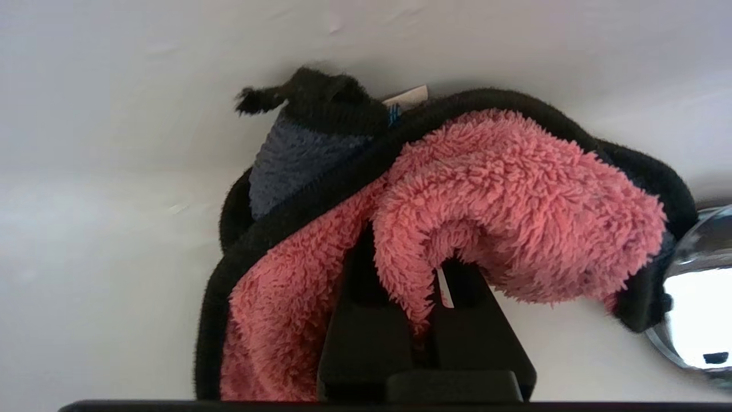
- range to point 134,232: 133 millimeters.
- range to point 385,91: 108 millimeters.
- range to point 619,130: 108 millimeters.
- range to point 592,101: 105 millimeters.
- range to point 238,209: 111 millimeters.
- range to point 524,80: 105 millimeters.
